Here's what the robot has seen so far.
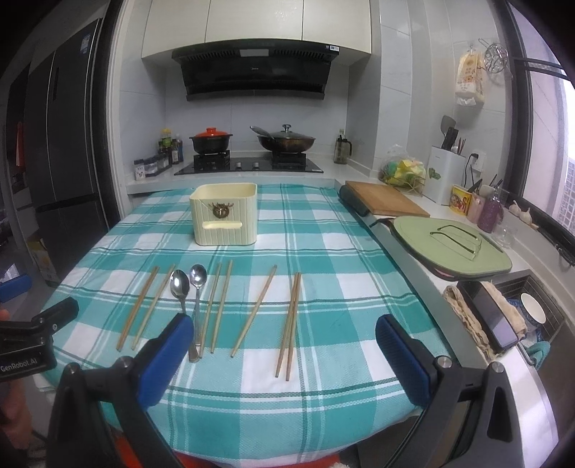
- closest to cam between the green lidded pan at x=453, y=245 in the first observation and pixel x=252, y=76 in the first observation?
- The green lidded pan at x=453, y=245 in the first observation.
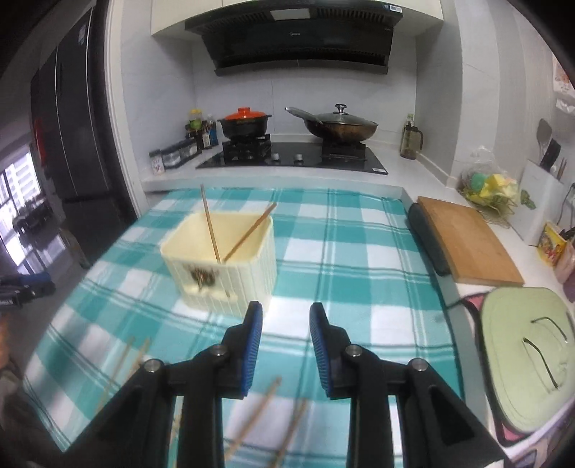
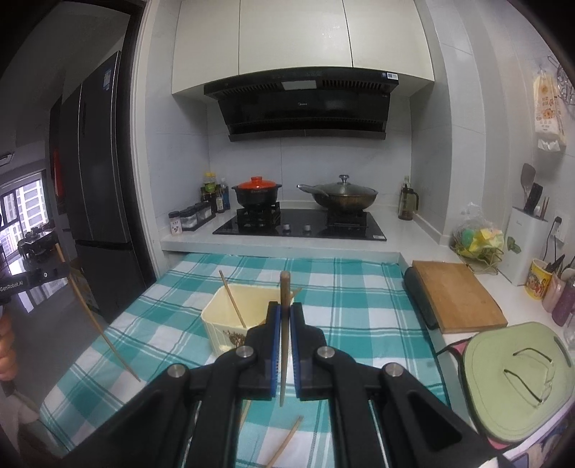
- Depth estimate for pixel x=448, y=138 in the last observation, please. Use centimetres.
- Approximately 61.5 cm.
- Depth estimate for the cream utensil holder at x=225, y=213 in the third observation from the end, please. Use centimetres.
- Approximately 49.5 cm.
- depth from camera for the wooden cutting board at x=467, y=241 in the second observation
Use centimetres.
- Approximately 35.5 cm.
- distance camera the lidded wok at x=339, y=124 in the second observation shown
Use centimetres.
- Approximately 69.8 cm.
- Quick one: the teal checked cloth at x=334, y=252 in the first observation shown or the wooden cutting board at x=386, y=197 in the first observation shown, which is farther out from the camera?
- The wooden cutting board.
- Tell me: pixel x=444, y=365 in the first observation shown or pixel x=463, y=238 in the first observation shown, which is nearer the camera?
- Pixel x=444, y=365 in the first observation shown.
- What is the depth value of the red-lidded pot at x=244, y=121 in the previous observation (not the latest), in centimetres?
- Approximately 80.5 cm.
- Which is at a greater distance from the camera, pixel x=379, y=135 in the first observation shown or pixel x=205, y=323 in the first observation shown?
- Pixel x=379, y=135 in the first observation shown.
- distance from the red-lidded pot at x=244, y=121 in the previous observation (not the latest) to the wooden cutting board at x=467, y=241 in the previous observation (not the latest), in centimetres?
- Approximately 88.8 cm.
